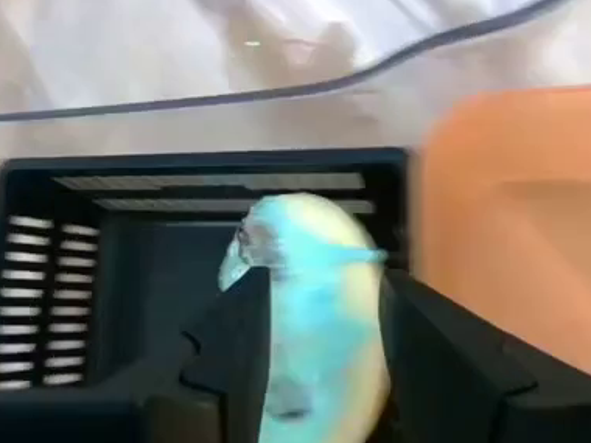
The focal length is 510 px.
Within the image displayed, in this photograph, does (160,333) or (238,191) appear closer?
(238,191)

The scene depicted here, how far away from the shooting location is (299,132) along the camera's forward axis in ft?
0.696

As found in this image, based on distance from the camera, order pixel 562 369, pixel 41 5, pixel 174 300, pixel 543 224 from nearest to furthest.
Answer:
pixel 562 369, pixel 543 224, pixel 174 300, pixel 41 5

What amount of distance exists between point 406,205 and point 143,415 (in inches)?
4.54

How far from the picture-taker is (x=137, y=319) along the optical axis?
0.218 m

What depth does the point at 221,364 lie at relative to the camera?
0.216ft

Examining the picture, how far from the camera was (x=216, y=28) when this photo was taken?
23.1 cm

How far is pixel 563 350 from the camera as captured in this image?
0.573 ft

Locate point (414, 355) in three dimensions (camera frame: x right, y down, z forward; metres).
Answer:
(0.019, 0.022, 0.084)

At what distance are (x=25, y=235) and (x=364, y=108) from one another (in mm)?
142

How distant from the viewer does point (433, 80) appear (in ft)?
0.656

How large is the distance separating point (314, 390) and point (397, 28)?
0.152m

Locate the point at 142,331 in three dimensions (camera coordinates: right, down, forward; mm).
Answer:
(-66, 47, 217)

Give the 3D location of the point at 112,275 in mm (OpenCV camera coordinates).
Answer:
(-82, 24, 224)

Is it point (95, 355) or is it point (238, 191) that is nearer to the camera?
point (238, 191)

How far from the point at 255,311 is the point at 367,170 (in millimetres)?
85

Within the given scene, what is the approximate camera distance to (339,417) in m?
0.121

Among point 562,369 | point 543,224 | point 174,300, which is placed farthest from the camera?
point 174,300

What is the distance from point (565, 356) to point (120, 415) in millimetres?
176

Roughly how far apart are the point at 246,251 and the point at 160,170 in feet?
0.161

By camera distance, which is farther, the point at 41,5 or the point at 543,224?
the point at 41,5

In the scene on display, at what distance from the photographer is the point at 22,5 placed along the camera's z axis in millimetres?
268

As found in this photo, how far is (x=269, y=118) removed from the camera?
0.217 meters
